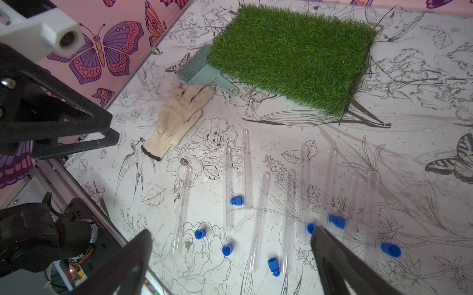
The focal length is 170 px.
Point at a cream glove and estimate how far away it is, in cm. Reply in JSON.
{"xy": [179, 115], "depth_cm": 40.2}
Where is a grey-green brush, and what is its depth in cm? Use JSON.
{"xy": [204, 71], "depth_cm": 44.5}
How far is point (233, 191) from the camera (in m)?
0.323
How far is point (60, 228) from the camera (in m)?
0.305
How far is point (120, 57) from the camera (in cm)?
55.7
